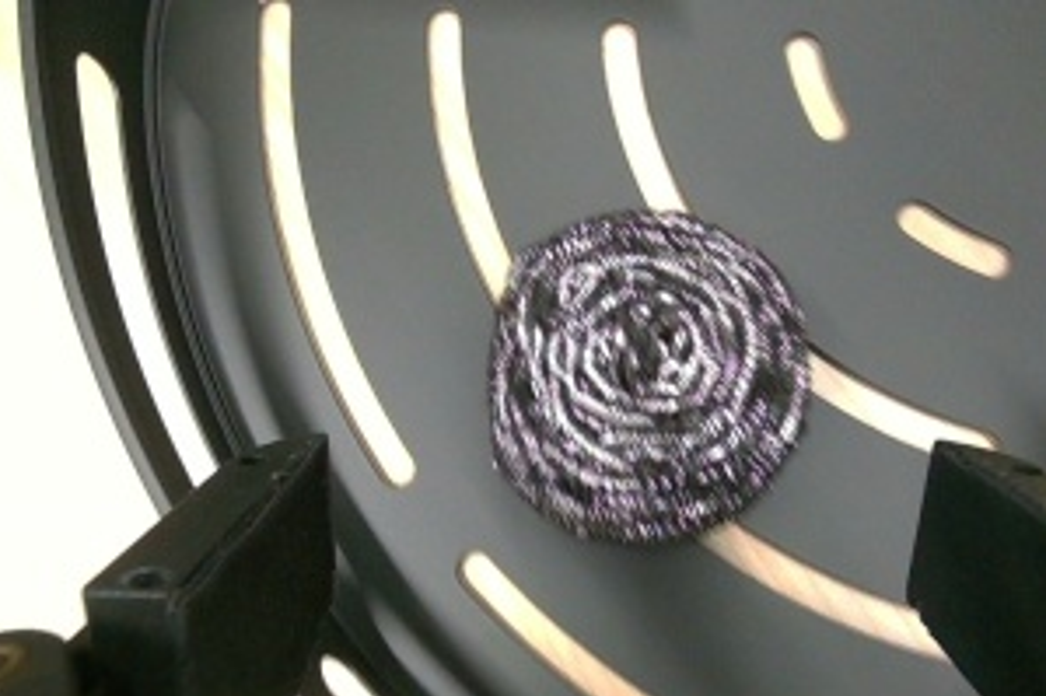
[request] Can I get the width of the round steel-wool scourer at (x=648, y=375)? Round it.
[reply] 0.05 metres.
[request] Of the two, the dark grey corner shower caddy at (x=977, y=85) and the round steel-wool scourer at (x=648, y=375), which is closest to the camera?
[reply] The round steel-wool scourer.
